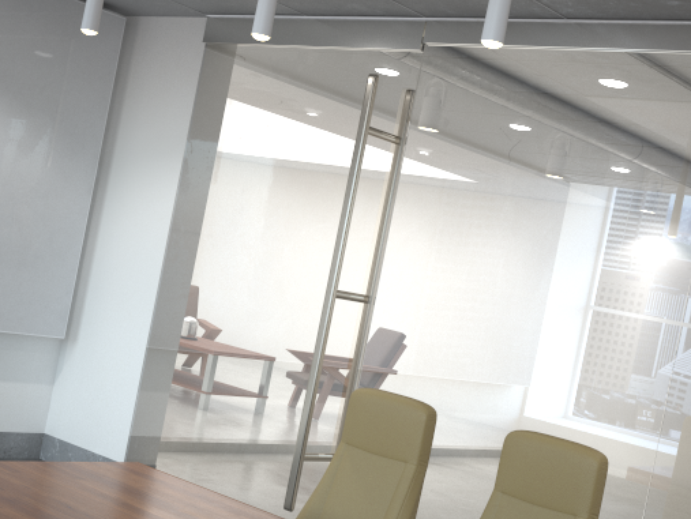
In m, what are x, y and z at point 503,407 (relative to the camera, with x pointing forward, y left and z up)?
(6.75, -0.89, -0.83)

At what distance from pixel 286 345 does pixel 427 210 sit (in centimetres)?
135

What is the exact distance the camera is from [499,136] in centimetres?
702

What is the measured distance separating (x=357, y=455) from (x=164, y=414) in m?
3.66

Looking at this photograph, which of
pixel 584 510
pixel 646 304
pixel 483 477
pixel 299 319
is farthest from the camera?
pixel 299 319

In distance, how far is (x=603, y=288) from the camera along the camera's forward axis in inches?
254

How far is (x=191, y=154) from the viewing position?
28.5 feet

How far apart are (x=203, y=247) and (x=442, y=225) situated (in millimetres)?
2032

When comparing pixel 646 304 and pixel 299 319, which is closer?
pixel 646 304

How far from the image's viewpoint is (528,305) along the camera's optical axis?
22.1ft

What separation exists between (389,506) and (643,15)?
3.07 metres

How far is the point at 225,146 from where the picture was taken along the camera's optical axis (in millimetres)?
8477

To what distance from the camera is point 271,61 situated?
8.30 metres

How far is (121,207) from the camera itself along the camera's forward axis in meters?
9.16

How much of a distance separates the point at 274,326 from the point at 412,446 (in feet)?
10.2

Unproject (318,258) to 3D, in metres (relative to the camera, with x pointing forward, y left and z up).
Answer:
(7.78, 0.17, 0.01)

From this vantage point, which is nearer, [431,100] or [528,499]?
[528,499]

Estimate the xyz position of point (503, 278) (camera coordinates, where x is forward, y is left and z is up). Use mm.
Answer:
(6870, -900, -109)

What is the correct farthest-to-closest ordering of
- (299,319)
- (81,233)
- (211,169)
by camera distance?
(81,233)
(211,169)
(299,319)

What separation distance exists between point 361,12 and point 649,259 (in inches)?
100

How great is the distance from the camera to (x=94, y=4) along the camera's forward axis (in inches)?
196

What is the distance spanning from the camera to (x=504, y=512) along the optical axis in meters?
4.60
